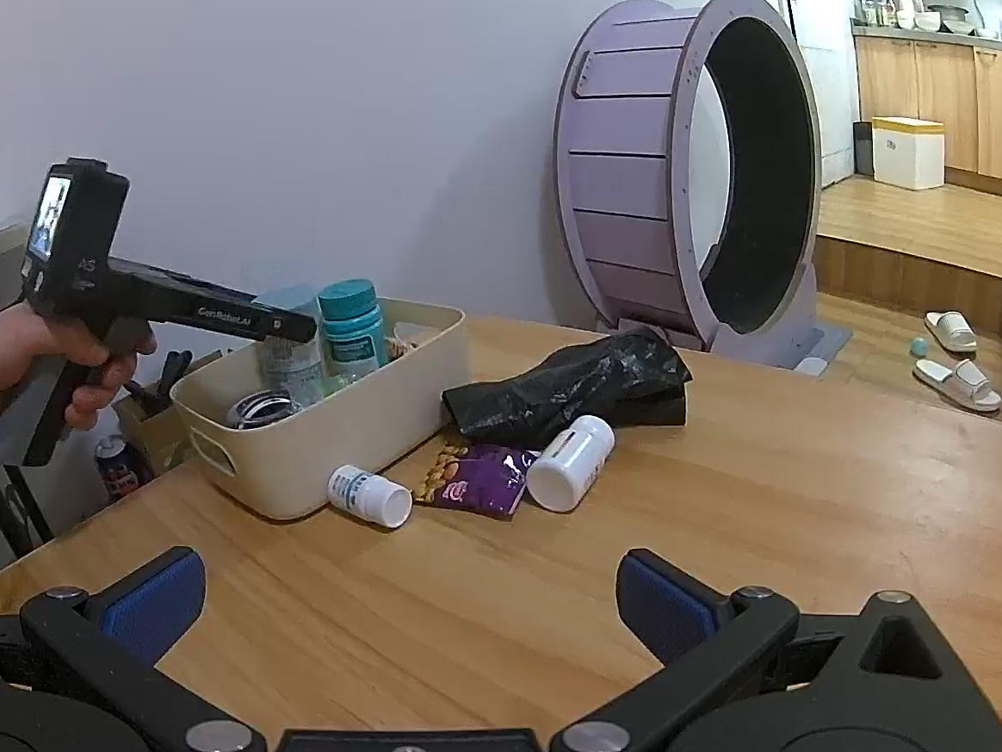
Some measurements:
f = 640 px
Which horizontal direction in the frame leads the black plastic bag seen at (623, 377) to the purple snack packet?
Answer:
left
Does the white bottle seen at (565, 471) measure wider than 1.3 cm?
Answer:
Yes.
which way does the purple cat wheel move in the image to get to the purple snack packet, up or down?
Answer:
down
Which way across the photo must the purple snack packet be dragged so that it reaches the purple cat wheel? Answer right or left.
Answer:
right
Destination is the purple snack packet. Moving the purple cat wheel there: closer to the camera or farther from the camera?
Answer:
closer
